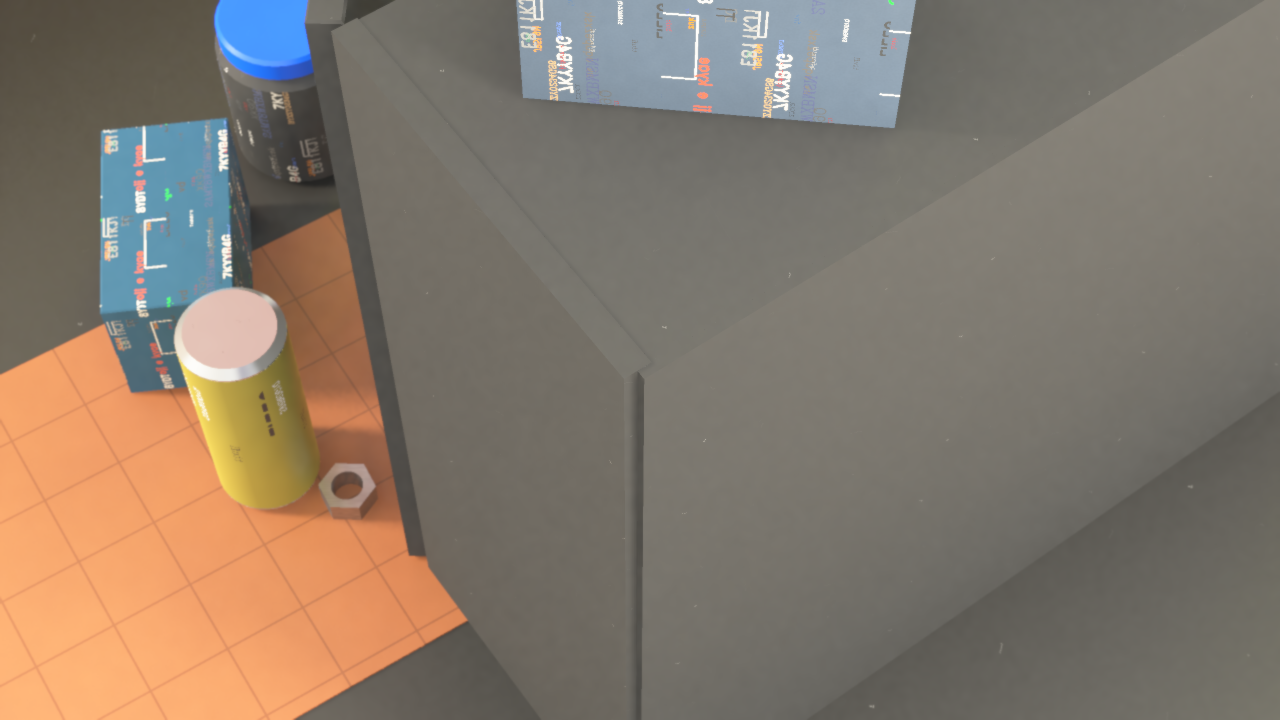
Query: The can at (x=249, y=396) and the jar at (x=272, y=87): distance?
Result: 214 mm.
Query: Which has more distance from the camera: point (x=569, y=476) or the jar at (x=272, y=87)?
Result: The jar at (x=272, y=87).
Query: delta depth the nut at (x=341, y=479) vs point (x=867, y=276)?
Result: 394 mm.
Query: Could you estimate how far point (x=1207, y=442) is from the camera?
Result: 1120 mm.
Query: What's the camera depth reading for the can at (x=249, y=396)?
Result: 1000 mm.
